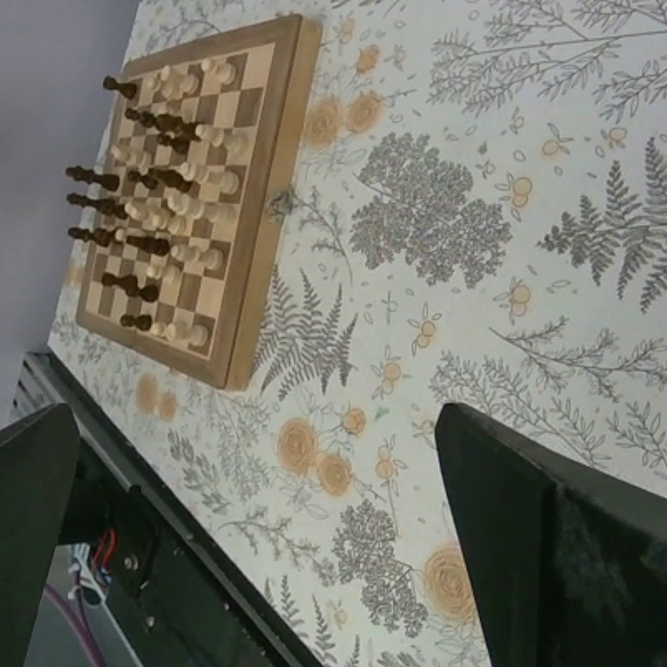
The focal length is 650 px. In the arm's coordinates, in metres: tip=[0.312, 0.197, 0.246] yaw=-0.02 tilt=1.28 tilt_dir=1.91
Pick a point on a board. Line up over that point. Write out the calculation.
Board: at (262, 103)
Spot straight below the gripper: (643, 455)
Gap right in the image: about -0.221 m
Gap up in the image: about 0.277 m
Image right, in the arm's axes = (cos(yaw), sin(yaw)) = (cos(-0.02), sin(-0.02)) = (1.000, -0.020)
Image up, in the arm's axes = (-sin(yaw), cos(yaw)) = (0.020, 1.000)
Move = gap right * image right + gap up * image up = -0.221 * (1.000, -0.020) + 0.277 * (0.020, 1.000) = (-0.215, 0.281) m
New position = tip + move = (0.312, 0.197) + (-0.215, 0.281) = (0.097, 0.478) m
Distance to move = sqrt((-0.215)^2 + 0.281^2) = 0.354 m
Lined up before the move (within 0.02 m)? 0.354 >= 0.02, so no
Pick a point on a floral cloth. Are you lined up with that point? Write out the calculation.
Floral cloth: at (536, 203)
Spot straight below the gripper: (643, 455)
Gap right in the image: about -0.033 m
Gap up in the image: about 0.134 m
Image right, in the arm's axes = (cos(yaw), sin(yaw)) = (cos(-0.02), sin(-0.02)) = (1.000, -0.020)
Image up, in the arm's axes = (-sin(yaw), cos(yaw)) = (0.020, 1.000)
Move = gap right * image right + gap up * image up = -0.033 * (1.000, -0.020) + 0.134 * (0.020, 1.000) = (-0.030, 0.135) m
New position = tip + move = (0.312, 0.197) + (-0.030, 0.135) = (0.282, 0.332) m
Distance to move = sqrt((-0.030)^2 + 0.135^2) = 0.138 m
Lined up (within 0.02 m)? 0.138 >= 0.02, so no
